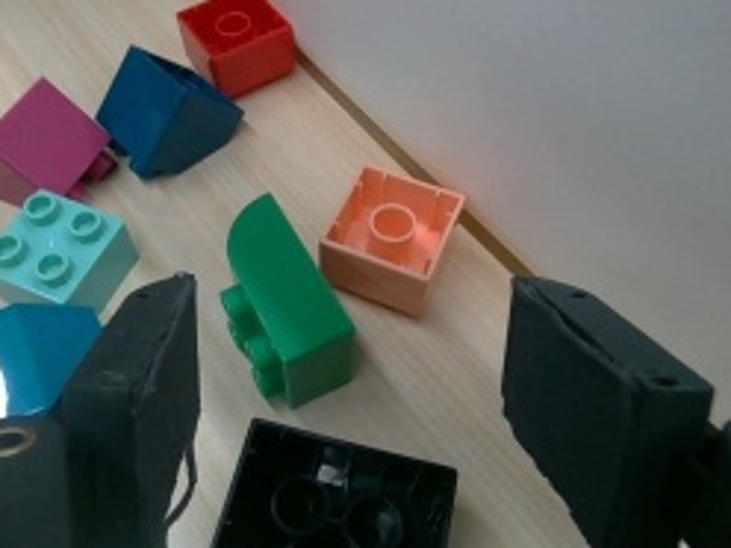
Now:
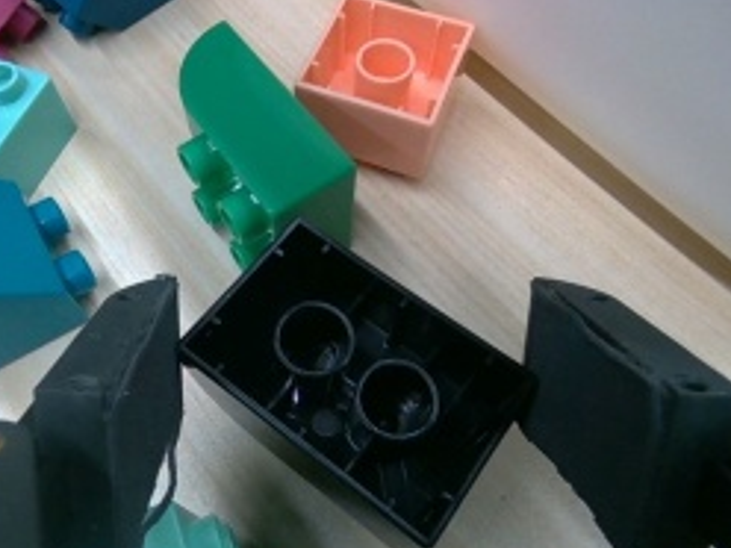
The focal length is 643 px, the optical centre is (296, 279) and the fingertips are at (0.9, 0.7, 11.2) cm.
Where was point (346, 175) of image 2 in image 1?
[347, 333]
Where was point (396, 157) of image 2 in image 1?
[400, 300]
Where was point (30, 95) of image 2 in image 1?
[108, 236]
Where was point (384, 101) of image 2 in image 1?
[390, 258]
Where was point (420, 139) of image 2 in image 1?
[419, 289]
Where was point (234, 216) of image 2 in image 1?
[255, 357]
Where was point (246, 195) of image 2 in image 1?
[267, 340]
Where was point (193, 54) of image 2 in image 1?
[240, 219]
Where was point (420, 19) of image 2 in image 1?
[421, 189]
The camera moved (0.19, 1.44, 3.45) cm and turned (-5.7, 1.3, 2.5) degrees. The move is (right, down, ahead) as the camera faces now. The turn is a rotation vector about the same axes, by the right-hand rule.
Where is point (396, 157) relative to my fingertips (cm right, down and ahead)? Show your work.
Same point in image 1: (400, 300)
Lens distortion: small
Corrected for the turn = (400, 300) rotated by (5.7, -1.3, -2.5) degrees = (385, 232)
Disparity in y = 232 − 157 = 75 px
Pixels from centre = 232 − 279 = -47 px
Depth = (focal length × move down − pixels from centre × move ahead) ÷ disparity = (643 × 1.44 − (-47) × 3.45) ÷ 75 = (925.92 − (-162.15)) ÷ 75 = 1088.07 ÷ 75 = 14.5 cm
Right of the camera = (x − centre x) × depth ÷ focal length = (396 − 296) × 14.5 ÷ 643 = 2.3 cm
Down from the camera = (y − centre y) × depth ÷ focal length = (157 − 279) × 14.5 ÷ 643 = -2.8 cm
Offset = (right, down, depth) − fingertips = (2.3, -2.8, 14.5) − (0.9, 0.7, 11.2) = (1.4, -3.5, 3.3) cm
Would the fingertips close on that exact spot? no
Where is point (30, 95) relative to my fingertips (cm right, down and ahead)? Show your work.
Same point in image 1: (108, 236)
Lens distortion: small
Corrected for the turn = (108, 236) rotated by (5.7, -1.3, -2.5) degrees = (87, 179)
Disparity in y = 179 − 95 = 84 px
Pixels from centre = 179 − 279 = -100 px
Depth = (focal length × move down − pixels from centre × move ahead) ÷ disparity = (643 × 1.44 − (-100) × 3.45) ÷ 84 = (925.92 − (-345)) ÷ 84 = 1270.92 ÷ 84 = 15.1 cm
Right of the camera = (x − centre x) × depth ÷ focal length = (30 − 296) × 15.1 ÷ 643 = -6.2 cm
Down from the camera = (y − centre y) × depth ÷ focal length = (95 − 279) × 15.1 ÷ 643 = -4.3 cm
Offset = (right, down, depth) − fingertips = (-6.2, -4.3, 15.1) − (0.9, 0.7, 11.2) = (-7.1, -5.0, 3.9) cm
Would the fingertips close on that exact spot? no
